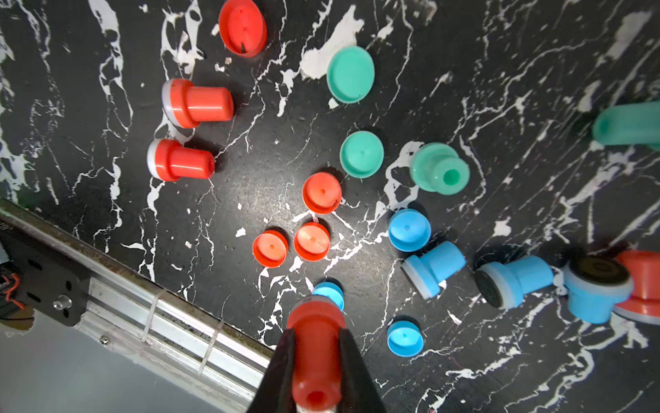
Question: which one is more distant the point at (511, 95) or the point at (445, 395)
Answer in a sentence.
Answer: Of the pair the point at (511, 95) and the point at (445, 395), the one farther out is the point at (445, 395).

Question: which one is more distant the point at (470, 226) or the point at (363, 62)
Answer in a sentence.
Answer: Of the pair the point at (470, 226) and the point at (363, 62), the one farther out is the point at (470, 226).

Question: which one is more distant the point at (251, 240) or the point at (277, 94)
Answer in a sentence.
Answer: Of the pair the point at (251, 240) and the point at (277, 94), the one farther out is the point at (251, 240).

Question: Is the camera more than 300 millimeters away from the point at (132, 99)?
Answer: no

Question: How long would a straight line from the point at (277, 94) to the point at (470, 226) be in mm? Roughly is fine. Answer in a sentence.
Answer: Between the point at (277, 94) and the point at (470, 226), the distance is 148 millimeters.

